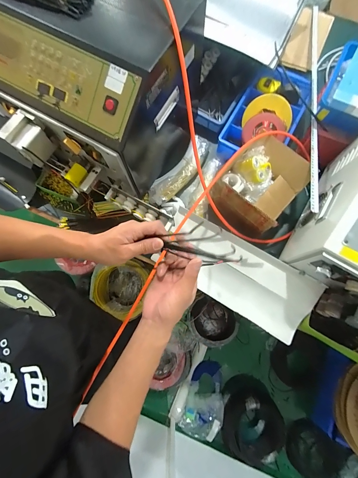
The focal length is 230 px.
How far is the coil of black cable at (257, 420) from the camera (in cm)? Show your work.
Opposite edges: (252, 376), (252, 466)
Actual size: about 45.3 cm
Apparent size = 466 - 376 = 90 px
Distance = focal length * actual size / apparent size = 230 * 45.3 / 90 = 115.8 cm
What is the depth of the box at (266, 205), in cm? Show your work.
Opposite edges: (297, 153), (230, 224)
Actual size: about 27.4 cm
Apparent size = sqrt((297 - 230)^2 + (224 - 153)^2) = 98 px
Distance = focal length * actual size / apparent size = 230 * 27.4 / 98 = 64.3 cm
